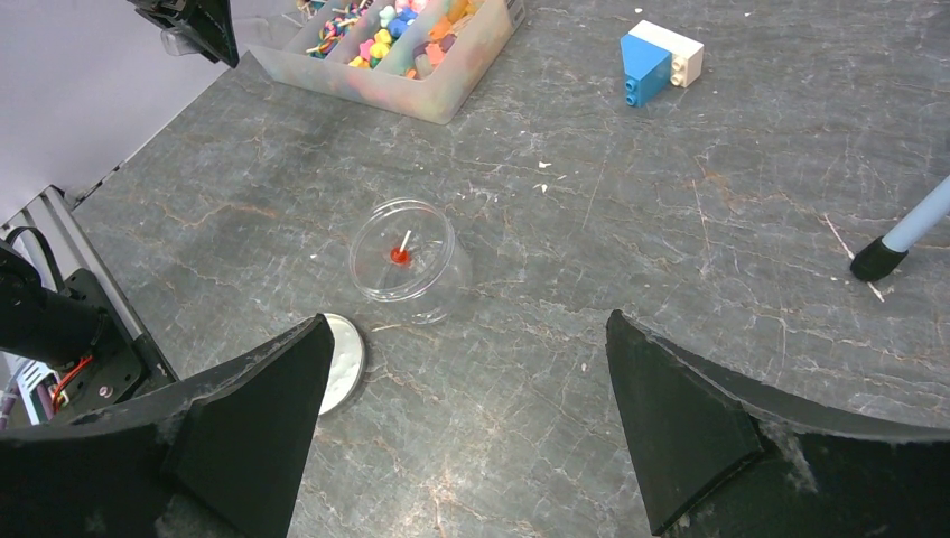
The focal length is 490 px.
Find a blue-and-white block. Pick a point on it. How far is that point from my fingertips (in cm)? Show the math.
Where the fingertips would meet: pixel (467, 325), depth: about 15.0 cm
Blue-and-white block: pixel (648, 61), depth: about 40.0 cm
Forward = object depth - fingertip depth = 40.0 - 15.0 = 25.0 cm
Right of the fingertips: about 14.7 cm
Down from the fingertips: about -19.1 cm
Straight-line distance = sqrt(forward^2 + right^2 + down^2) = sqrt(25.0^2 + 14.7^2 + (-19.1)^2) = 34.7 cm
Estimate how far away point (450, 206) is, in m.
0.432
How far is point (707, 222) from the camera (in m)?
0.353
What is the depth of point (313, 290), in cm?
43.4
